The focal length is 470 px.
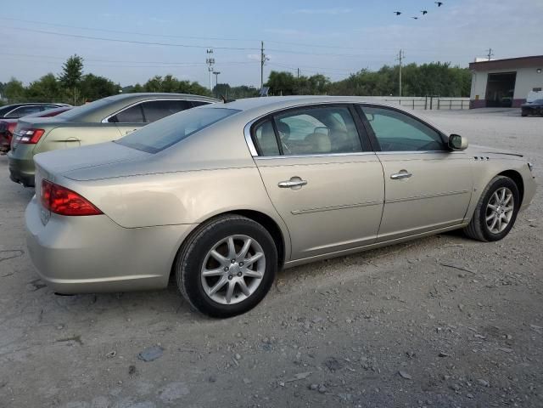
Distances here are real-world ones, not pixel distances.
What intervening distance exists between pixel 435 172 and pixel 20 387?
3.46 meters

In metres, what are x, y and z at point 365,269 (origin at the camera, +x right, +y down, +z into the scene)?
(0.82, 0.57, 4.12)

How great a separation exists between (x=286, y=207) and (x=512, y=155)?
2.90 metres

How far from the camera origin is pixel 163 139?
3531 millimetres

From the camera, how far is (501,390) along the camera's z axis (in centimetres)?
247

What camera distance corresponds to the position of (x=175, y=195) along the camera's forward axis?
2.97 m

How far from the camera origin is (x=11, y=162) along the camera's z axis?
634 centimetres

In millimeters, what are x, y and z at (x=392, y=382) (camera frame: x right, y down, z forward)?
(657, 966, 2553)

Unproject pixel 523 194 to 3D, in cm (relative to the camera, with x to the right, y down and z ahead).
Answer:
(268, -10, 500)

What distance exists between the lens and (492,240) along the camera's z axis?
15.7 feet

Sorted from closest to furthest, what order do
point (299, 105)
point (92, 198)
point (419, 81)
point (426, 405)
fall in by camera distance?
point (426, 405) → point (92, 198) → point (299, 105) → point (419, 81)

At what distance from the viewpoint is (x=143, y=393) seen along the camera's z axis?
8.12 ft

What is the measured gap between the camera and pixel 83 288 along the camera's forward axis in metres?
2.92

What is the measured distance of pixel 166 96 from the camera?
7.23 m

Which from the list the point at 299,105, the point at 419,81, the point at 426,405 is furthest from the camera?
the point at 419,81

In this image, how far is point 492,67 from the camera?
5125cm

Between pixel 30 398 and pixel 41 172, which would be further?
pixel 41 172

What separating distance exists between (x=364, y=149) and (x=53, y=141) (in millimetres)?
4238

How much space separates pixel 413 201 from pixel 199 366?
2298 mm

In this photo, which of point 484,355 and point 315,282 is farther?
point 315,282

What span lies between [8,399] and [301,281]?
87.1 inches

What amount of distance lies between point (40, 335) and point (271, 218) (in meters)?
1.70
